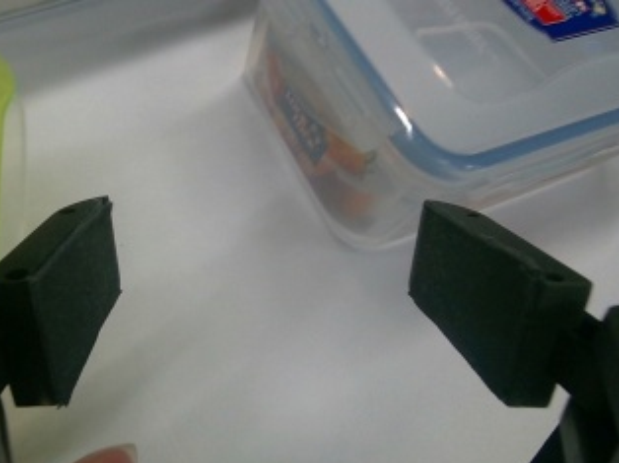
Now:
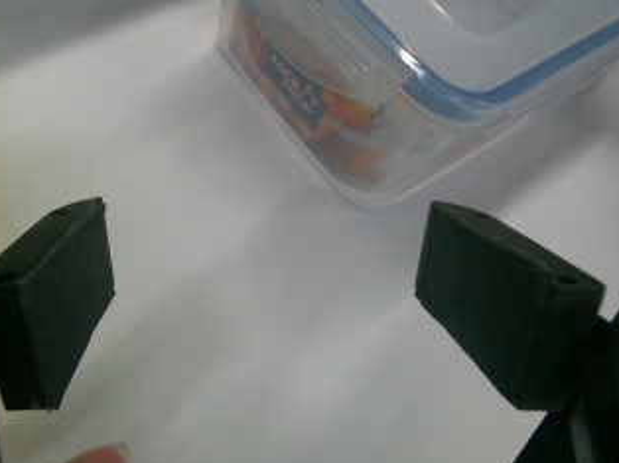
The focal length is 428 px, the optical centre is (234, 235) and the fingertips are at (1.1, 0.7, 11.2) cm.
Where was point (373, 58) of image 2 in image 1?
[367, 107]
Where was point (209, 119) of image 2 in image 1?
[230, 146]
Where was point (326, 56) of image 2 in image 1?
[330, 99]
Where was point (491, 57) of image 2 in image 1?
[481, 124]
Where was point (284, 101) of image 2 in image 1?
[293, 135]
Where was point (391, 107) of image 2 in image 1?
[381, 156]
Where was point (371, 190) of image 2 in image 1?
[362, 232]
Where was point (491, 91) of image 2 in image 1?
[474, 156]
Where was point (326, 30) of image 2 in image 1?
[329, 76]
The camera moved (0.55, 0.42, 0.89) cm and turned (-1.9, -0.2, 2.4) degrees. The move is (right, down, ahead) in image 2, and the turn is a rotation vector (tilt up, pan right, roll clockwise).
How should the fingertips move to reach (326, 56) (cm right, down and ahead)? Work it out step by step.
Same point in image 1: (330, 99)
Lens distortion: small
With the camera's turn undone = (330, 99) rotated by (1.9, 0.2, -2.4) degrees = (327, 79)
Parallax in y = 79 - 56 = 23 px
Pixels from centre = 79 - 235 = -156 px
Depth = (focal length × move down - pixels from centre × move ahead) / parallax = (428 × 0.42 - (-156) × 0.89) / 23 = (179.76 - (-138.84)) / 23 = 318.6 / 23 = 13.9 cm
Right of the camera = (x - centre x) × depth / focal length = (326 - 234) × 13.9 / 428 = 3.0 cm
Down from the camera = (y - centre y) × depth / focal length = (56 - 235) × 13.9 / 428 = -5.8 cm
From the fingertips = (right, down, depth) - fingertips = (3.0, -5.8, 13.9) - (1.1, 0.7, 11.2) = (1.9, -6.5, 2.7) cm
Would closing now pinch that exact spot? no
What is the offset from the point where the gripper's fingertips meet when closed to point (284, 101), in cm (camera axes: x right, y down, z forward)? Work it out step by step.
Same point in image 1: (293, 135)
Lens distortion: small
With the camera's turn undone = (293, 135) rotated by (1.9, 0.2, -2.4) degrees = (290, 117)
Parallax in y = 117 - 101 = 16 px
Pixels from centre = 117 - 235 = -118 px
Depth = (focal length × move down - pixels from centre × move ahead) / parallax = (428 × 0.42 - (-118) × 0.89) / 16 = (179.76 - (-105.02)) / 16 = 284.78 / 16 = 17.8 cm
Right of the camera = (x - centre x) × depth / focal length = (284 - 234) × 17.8 / 428 = 2.1 cm
Down from the camera = (y - centre y) × depth / focal length = (101 - 235) × 17.8 / 428 = -5.6 cm
From the fingertips = (right, down, depth) - fingertips = (2.1, -5.6, 17.8) - (1.1, 0.7, 11.2) = (1.0, -6.3, 6.6) cm
Would closing now pinch that exact spot? no
